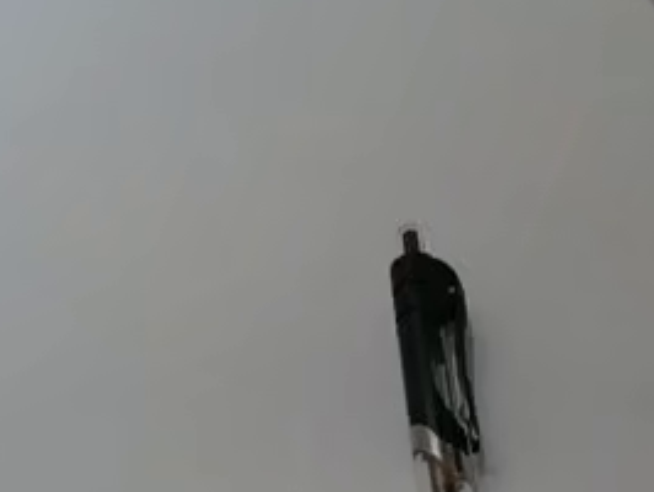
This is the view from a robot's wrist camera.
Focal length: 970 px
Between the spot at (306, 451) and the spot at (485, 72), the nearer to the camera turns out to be the spot at (306, 451).
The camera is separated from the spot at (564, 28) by ten inches.
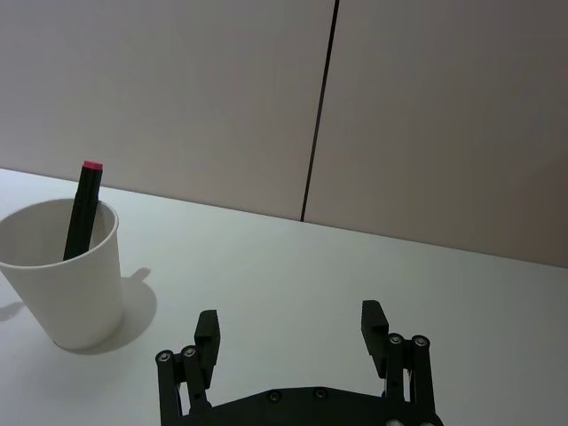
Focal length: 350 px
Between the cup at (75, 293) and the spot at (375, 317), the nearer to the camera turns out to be the spot at (375, 317).
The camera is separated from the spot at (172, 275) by fifteen inches.
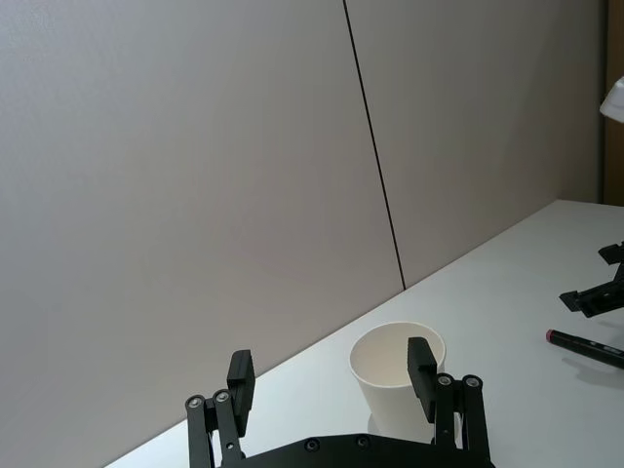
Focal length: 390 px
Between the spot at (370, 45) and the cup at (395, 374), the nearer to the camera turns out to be the cup at (395, 374).
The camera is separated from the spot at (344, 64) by twenty inches.
